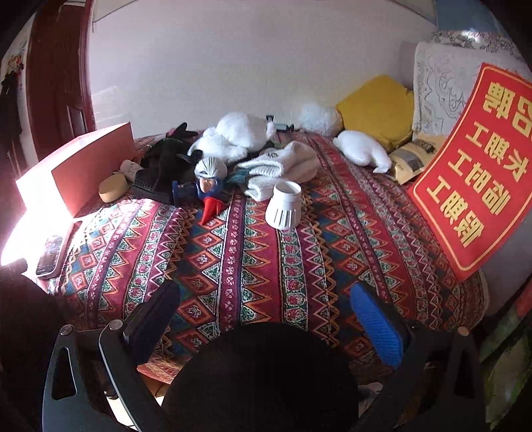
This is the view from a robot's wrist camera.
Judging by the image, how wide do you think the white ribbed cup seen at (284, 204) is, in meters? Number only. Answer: 0.051
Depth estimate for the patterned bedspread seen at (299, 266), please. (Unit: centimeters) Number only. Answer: 26.2
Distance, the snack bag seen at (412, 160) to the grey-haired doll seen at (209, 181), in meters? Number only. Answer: 0.575
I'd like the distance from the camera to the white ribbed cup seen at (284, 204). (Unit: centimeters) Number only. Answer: 29.9
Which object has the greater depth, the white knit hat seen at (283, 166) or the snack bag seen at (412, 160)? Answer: snack bag
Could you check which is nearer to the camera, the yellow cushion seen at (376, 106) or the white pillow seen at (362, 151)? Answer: white pillow
